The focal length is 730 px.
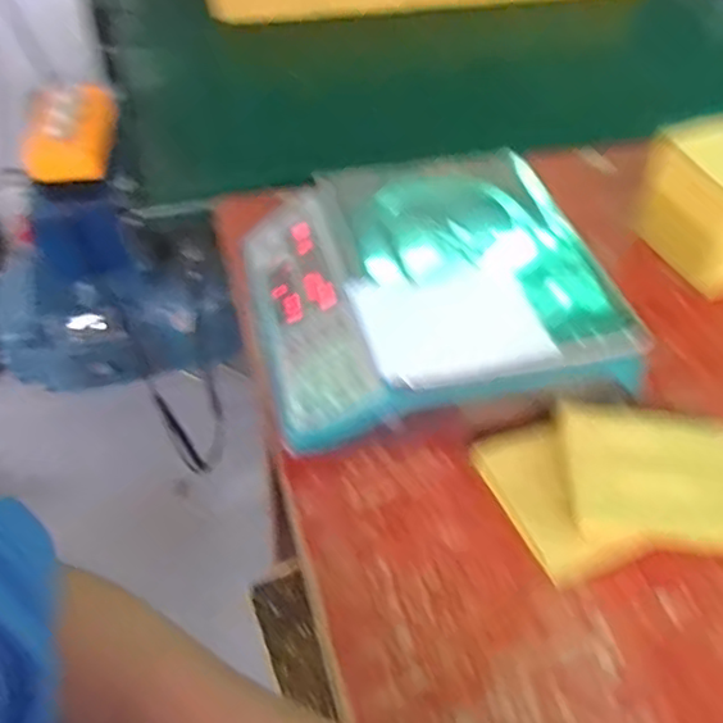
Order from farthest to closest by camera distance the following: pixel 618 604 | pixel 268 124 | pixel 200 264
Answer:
pixel 200 264 → pixel 268 124 → pixel 618 604

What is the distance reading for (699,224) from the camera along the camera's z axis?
0.803 metres

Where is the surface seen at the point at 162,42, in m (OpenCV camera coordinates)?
(-0.314, -0.501, 1.155)

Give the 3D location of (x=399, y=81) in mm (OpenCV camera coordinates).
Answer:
(68, -506, 1325)

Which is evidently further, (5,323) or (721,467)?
(5,323)

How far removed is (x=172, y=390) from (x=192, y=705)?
4.154ft

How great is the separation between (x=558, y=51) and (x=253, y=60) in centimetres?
57.9

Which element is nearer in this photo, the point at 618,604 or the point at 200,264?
the point at 618,604

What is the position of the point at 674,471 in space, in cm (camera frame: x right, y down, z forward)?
(26.7, 9.3, 62.6)

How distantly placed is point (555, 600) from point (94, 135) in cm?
69.5

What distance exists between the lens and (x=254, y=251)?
2.558 ft

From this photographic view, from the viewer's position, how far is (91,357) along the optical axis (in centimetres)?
148.7

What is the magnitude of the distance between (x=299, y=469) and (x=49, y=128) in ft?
1.650

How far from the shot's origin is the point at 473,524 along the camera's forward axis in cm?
61.2

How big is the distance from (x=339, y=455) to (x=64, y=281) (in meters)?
0.957

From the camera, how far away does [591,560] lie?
59.1 centimetres

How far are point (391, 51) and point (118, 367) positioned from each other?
824 mm

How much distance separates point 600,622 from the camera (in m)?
0.561

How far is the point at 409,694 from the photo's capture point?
519mm

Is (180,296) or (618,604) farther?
(180,296)

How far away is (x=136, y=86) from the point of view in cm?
117.0

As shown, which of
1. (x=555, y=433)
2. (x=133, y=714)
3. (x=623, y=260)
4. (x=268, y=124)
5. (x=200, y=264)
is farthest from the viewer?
(x=200, y=264)

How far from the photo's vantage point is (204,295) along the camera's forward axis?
1.423 metres
